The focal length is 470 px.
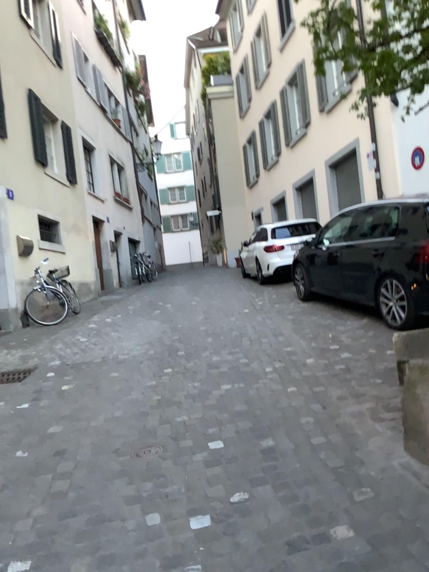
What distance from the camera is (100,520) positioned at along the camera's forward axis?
215 cm

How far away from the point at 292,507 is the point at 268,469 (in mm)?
328

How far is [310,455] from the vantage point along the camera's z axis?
2445 mm

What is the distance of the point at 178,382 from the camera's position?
155 inches

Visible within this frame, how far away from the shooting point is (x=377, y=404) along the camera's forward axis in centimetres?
295

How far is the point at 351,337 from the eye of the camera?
449 cm

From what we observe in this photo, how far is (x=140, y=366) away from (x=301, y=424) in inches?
82.1

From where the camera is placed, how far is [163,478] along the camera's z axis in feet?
7.95

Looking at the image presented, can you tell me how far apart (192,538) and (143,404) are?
1631 millimetres

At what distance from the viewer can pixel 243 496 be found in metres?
2.18

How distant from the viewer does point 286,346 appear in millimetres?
4562

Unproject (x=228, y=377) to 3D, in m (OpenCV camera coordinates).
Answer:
(0.12, 0.80, 3.89)

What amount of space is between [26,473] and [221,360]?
2117mm

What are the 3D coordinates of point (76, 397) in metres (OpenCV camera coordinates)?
(-1.10, 0.95, 3.81)

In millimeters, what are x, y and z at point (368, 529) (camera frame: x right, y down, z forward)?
(607, 978, 1857)

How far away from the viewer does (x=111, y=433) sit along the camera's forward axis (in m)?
3.06

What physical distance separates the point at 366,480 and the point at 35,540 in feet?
4.90
